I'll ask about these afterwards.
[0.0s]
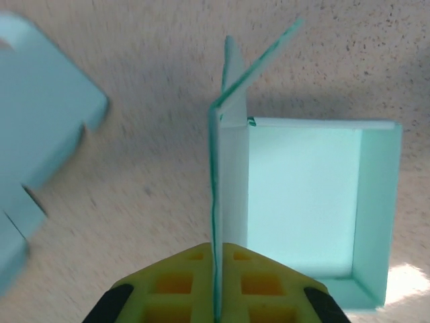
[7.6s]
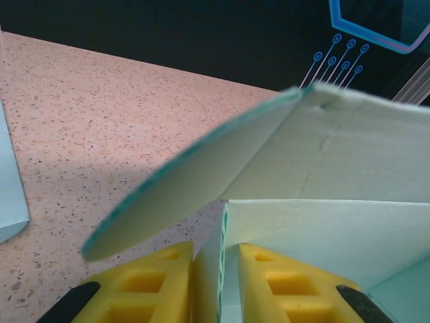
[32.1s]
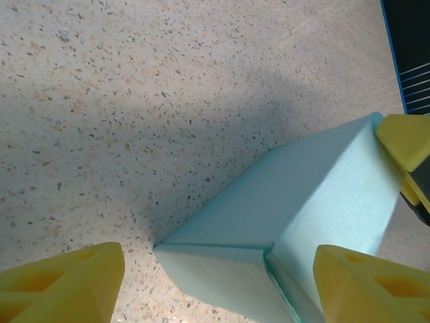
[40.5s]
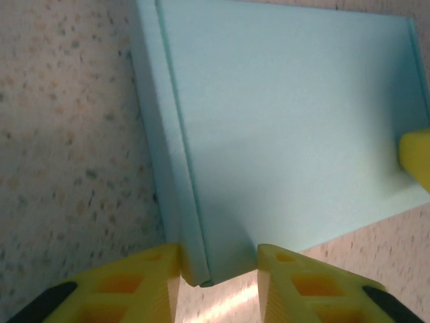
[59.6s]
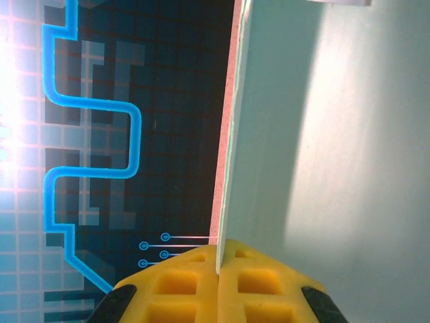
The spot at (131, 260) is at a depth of 0.49 metres.
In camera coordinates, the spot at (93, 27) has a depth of 0.41 metres.
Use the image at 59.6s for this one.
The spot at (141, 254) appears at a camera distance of 0.49 metres.
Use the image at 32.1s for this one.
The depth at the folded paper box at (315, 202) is 0.12 metres.
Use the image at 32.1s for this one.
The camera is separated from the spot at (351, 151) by 0.15 metres.
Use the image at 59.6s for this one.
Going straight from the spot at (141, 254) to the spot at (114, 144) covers 0.21 metres.
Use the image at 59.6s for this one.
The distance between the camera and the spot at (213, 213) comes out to 0.50 metres.
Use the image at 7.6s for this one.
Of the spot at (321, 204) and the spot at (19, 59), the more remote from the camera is the spot at (19, 59).
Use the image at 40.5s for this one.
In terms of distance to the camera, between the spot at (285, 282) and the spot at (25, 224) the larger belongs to the spot at (25, 224).
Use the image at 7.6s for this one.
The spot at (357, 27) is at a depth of 0.47 metres.
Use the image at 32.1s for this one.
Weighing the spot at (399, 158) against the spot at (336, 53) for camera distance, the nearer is the spot at (399, 158).
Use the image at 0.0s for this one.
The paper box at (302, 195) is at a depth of 0.24 metres.
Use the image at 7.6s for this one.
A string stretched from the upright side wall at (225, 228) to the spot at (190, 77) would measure 0.40 metres.
